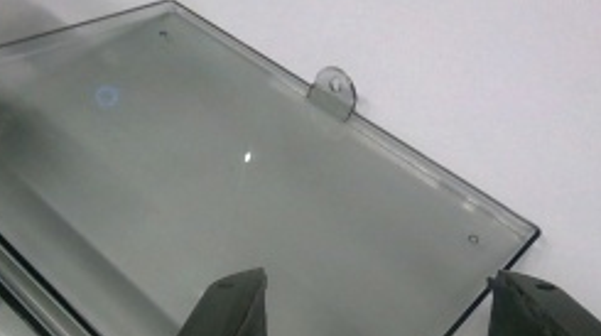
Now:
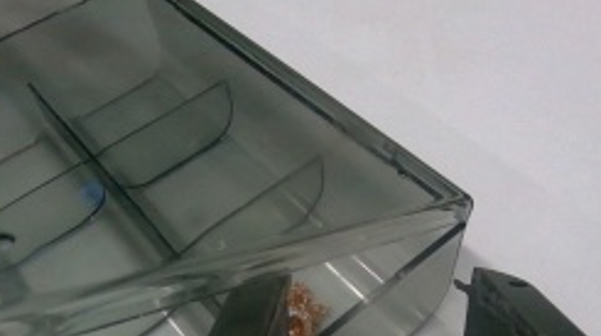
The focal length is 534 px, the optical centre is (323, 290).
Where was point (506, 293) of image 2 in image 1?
on the gripper
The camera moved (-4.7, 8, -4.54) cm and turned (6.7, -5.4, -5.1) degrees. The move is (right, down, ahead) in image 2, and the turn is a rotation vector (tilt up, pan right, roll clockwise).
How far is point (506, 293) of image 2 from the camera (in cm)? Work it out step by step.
Same point in image 1: it moves with the camera, so can't triangulate
Estimated depth ~ 9.2 cm
